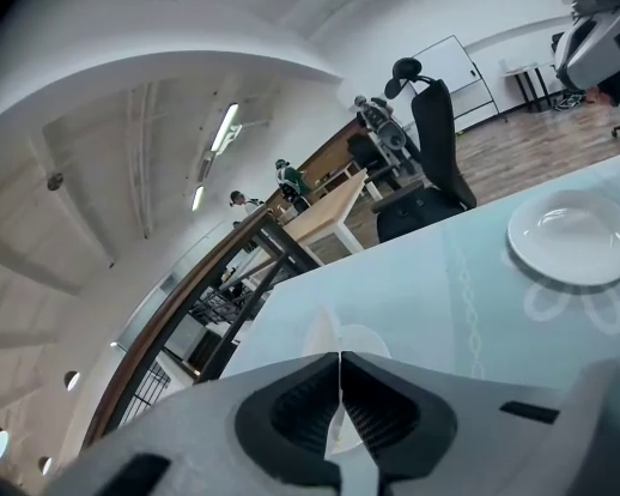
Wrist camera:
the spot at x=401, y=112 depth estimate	113.0in
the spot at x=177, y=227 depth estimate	200.2in
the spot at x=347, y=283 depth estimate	12.9in
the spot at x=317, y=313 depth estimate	12.7in
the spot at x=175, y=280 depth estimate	190.6in
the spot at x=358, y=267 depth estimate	13.4in
